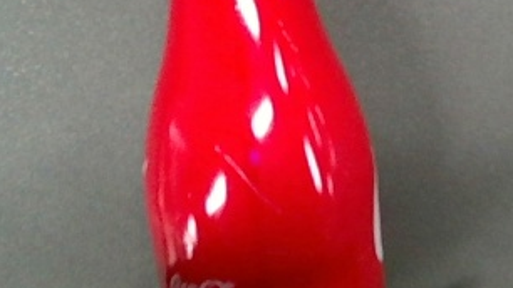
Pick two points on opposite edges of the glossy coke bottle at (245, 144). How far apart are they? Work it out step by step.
True size ≈ 4.6 cm
Endpoints: (146, 153), (368, 135)
Size in pixels = √((368 − 146)² + (153 − 135)²) = 223 px
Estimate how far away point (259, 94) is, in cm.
12.2
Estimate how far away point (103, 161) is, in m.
0.17
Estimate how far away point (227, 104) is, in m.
0.12
